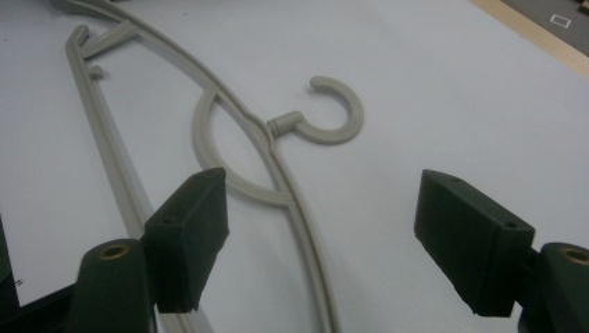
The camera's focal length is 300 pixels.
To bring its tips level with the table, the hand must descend 8.5 cm.
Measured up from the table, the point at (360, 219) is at 0.0 cm.
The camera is 18.4 cm above the table.
